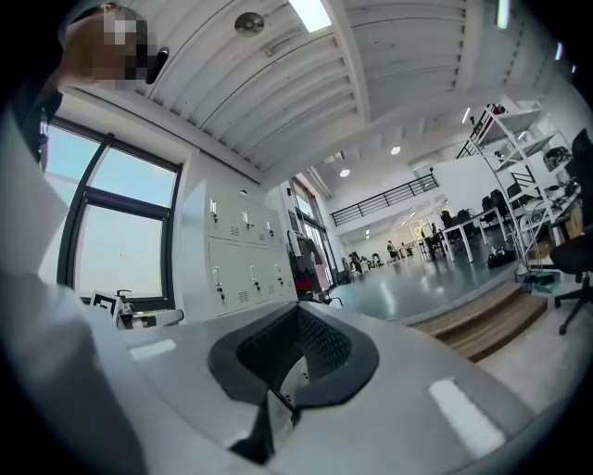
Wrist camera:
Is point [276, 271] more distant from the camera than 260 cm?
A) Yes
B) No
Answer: B) No
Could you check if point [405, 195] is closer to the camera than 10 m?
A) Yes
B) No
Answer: A) Yes
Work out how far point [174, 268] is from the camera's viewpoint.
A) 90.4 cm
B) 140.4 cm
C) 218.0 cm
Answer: A) 90.4 cm
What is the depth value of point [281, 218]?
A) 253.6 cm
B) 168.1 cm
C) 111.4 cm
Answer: A) 253.6 cm
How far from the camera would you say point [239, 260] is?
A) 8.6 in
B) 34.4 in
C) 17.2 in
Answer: B) 34.4 in
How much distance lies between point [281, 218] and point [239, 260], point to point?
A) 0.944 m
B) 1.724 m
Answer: B) 1.724 m
